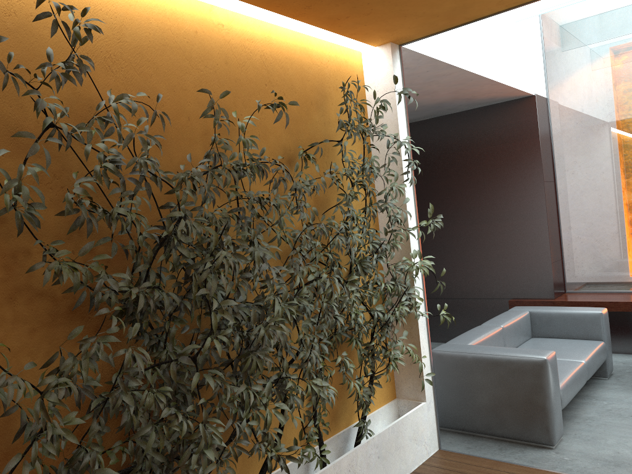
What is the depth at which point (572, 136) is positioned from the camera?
6587mm

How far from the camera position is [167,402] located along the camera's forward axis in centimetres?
236

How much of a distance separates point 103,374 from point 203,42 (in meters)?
1.74

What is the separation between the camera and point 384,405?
3977 millimetres

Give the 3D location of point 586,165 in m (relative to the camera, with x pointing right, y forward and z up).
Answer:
(3.22, 6.52, 0.86)

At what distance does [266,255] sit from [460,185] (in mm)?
4822

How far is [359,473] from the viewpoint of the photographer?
3284 mm

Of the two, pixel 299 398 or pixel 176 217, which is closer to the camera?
pixel 176 217

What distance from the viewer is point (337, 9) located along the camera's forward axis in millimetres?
3207

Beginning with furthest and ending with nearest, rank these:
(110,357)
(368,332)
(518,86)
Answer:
(518,86) → (368,332) → (110,357)

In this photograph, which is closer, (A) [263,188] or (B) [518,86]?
(A) [263,188]

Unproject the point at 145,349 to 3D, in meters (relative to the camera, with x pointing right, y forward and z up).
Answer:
(-0.78, 2.51, -0.51)

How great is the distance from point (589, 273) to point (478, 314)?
4.61 ft

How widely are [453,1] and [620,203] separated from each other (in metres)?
4.20

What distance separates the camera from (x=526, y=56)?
20.4 ft

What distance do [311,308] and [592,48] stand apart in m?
5.38

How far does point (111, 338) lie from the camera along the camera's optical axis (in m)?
1.93

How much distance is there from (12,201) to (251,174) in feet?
3.70

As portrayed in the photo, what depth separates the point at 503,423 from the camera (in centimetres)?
407

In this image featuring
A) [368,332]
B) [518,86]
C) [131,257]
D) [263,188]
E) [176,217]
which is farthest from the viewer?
[518,86]

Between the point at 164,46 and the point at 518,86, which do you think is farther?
the point at 518,86

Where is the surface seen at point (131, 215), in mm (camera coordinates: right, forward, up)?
(-736, 2180, 85)

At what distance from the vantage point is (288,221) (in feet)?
10.9
